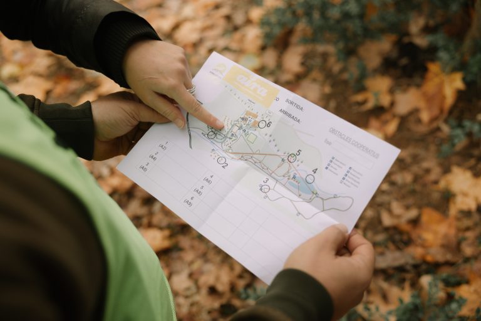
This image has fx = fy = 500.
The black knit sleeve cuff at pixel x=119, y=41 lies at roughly 28.0 inches from the camera.
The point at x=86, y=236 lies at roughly 16.8 inches from the camera.
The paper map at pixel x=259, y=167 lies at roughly 29.1 inches from the camera.
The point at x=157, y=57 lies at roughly 28.4 inches from the camera.
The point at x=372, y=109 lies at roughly 42.3 inches from the camera.
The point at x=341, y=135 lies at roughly 28.8 inches from the camera.
